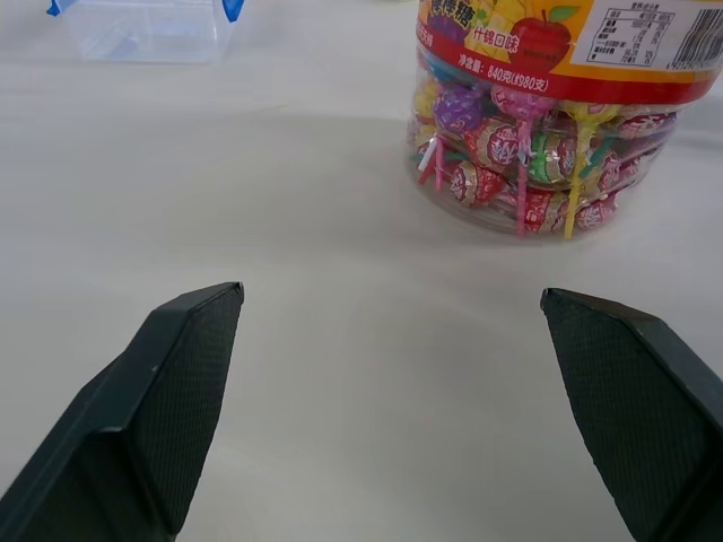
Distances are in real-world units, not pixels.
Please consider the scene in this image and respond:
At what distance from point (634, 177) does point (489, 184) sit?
0.201ft

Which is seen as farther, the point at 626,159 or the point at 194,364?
the point at 626,159

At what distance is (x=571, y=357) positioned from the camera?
0.090m

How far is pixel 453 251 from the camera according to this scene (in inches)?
8.26

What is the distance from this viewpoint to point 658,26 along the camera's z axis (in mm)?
142

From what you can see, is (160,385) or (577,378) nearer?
(160,385)

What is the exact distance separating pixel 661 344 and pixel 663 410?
0.010 metres

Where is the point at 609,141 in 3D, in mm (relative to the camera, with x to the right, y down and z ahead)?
(98, -52, 174)

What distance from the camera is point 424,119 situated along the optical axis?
0.693 feet

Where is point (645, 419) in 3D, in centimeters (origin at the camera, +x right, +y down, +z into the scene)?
(4.3, 2.2, 6.6)

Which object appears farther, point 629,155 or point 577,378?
point 629,155

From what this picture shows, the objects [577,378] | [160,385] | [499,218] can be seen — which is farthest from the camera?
[499,218]

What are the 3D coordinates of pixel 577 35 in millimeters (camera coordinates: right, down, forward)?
(73, -80, 148)

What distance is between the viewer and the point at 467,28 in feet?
0.538

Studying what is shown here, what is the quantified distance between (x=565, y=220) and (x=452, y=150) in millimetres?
60

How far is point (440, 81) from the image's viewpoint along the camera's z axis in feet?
0.624

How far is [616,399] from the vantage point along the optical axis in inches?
2.87

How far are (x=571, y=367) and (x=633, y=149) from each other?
12.9 centimetres

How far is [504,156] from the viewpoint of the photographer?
0.612 feet

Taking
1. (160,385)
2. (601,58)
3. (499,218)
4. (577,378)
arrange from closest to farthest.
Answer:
(160,385) → (577,378) → (601,58) → (499,218)

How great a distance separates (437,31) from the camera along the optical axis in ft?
0.573

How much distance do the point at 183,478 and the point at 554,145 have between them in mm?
173

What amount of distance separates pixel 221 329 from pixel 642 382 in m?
0.074
